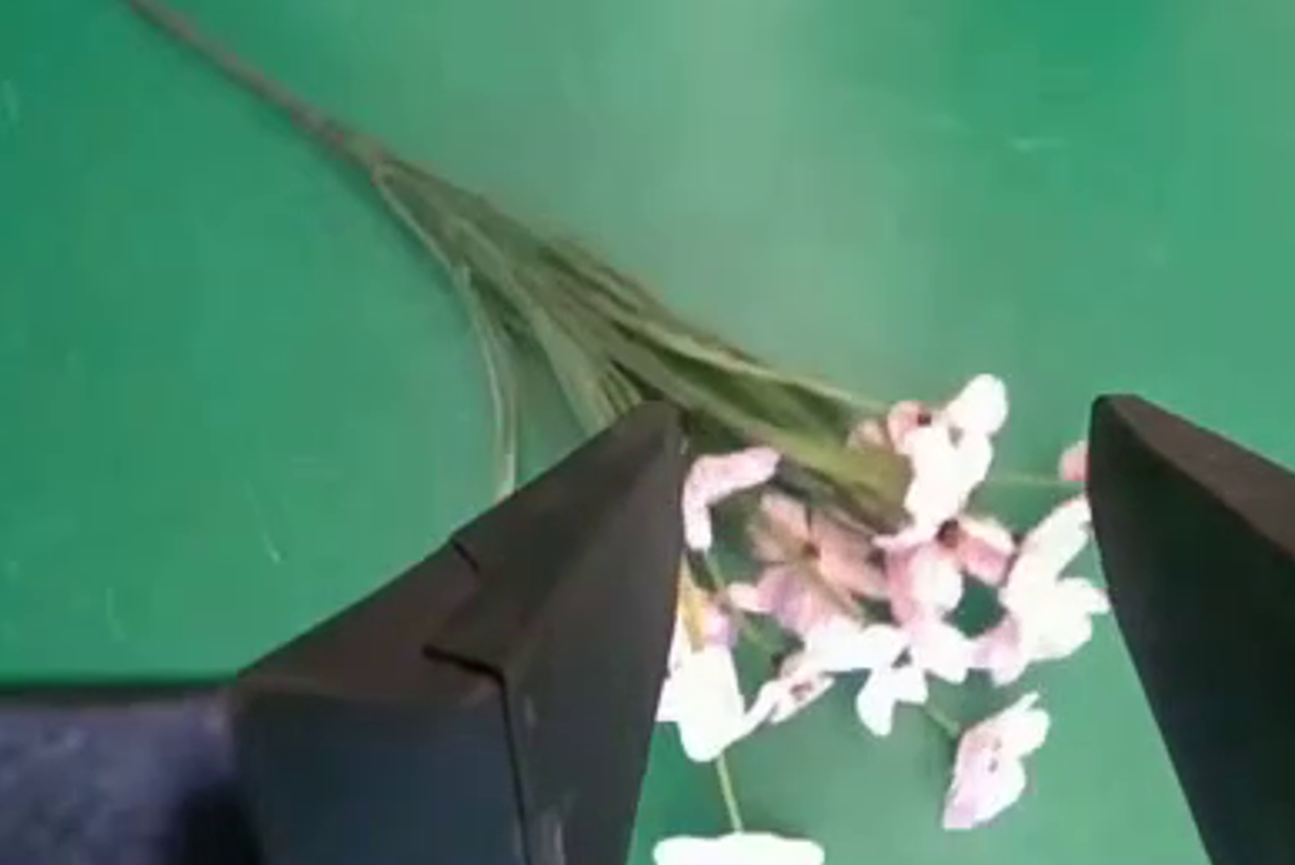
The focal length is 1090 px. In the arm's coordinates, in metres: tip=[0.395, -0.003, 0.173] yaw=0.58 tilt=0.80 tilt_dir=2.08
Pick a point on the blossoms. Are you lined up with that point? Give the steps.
Blossoms: at (869, 579)
Going straight down, the gripper lands at: (759, 645)
Gap right in the image ≈ 0.024 m
Gap up in the image ≈ 0.013 m
Image right, in the arm's axes = (cos(yaw), sin(yaw)) = (cos(0.58), sin(0.58)) = (0.836, 0.548)
Image up, in the arm's axes = (-sin(yaw), cos(yaw)) = (-0.548, 0.836)
Move = gap right × image right + gap up × image up = 0.024 × (0.836, 0.548) + 0.013 × (-0.548, 0.836) = (0.013, 0.024) m
Target = tip + move = (0.395, -0.003) + (0.013, 0.024) = (0.408, 0.021) m
Distance to move = √(0.013² + 0.024²) = 0.027 m
Lined up (within 0.02 m)? 0.027 ≥ 0.02, so no
